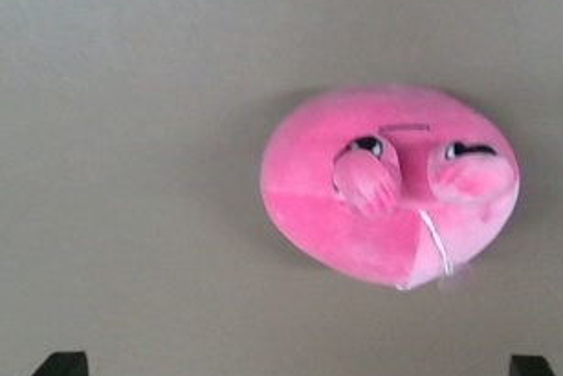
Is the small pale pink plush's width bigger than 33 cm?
no

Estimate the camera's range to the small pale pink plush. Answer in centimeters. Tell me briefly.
41.9 cm.

